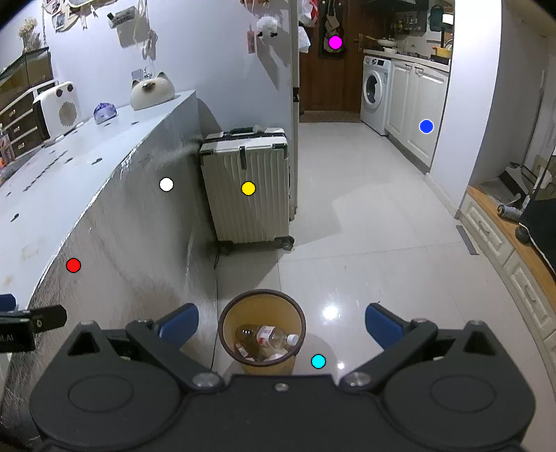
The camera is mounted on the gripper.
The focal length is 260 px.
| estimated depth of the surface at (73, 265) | 251 mm. |
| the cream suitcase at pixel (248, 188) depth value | 1023 mm. |
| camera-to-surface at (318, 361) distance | 861 mm. |
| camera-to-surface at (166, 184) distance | 609 mm. |
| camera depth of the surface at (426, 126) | 1615 mm. |
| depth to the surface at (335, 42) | 2335 mm. |
